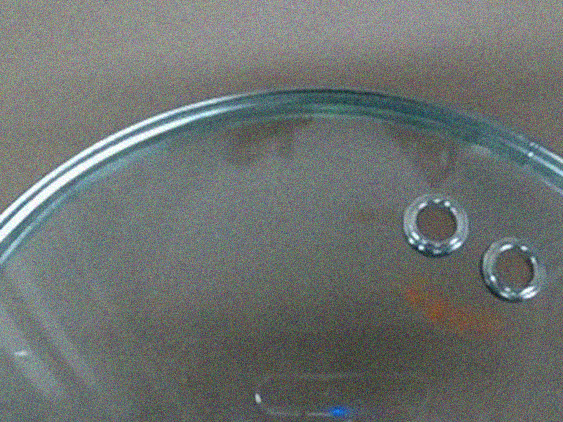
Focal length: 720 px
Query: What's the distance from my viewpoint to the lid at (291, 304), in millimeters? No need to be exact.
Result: It's 269 millimeters away.
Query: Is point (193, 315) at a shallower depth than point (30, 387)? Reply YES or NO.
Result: NO
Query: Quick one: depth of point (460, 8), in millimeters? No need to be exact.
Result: I'd estimate 260 millimeters.
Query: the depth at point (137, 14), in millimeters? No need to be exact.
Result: It's roughly 272 millimeters from the lens.
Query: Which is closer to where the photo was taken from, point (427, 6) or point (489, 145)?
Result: Point (489, 145), I think.
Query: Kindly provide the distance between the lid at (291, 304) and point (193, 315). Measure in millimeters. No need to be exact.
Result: My estimate is 37 millimeters.
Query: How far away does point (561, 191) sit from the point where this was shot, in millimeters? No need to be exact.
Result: The camera is 183 millimeters from point (561, 191).
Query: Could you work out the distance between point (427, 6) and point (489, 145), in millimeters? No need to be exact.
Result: That's roughly 90 millimeters.
